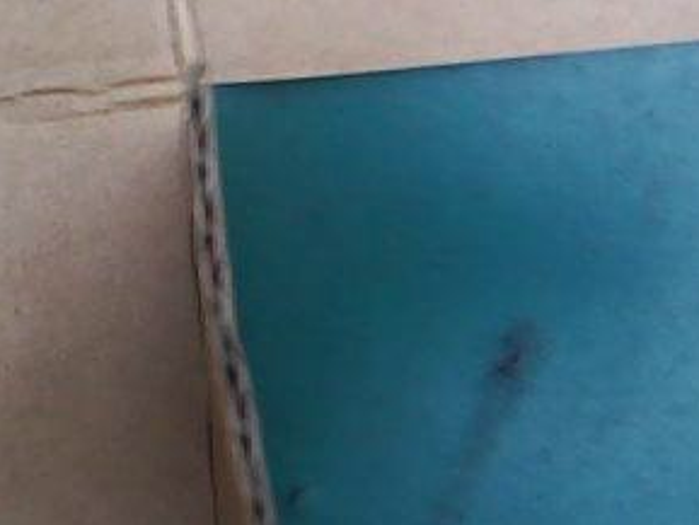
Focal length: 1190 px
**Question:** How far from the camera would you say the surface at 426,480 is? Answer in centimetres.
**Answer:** Approx. 17.4 centimetres.

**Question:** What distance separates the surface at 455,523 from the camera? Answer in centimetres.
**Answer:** Approx. 17.6 centimetres.

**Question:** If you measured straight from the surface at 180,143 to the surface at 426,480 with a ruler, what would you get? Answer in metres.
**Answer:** Approx. 0.060 metres.

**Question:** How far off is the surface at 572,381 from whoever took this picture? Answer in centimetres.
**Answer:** Approx. 17.0 centimetres.

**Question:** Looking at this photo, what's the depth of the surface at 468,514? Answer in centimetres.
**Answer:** Approx. 17.6 centimetres.

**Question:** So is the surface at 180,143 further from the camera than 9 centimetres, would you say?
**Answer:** Yes.

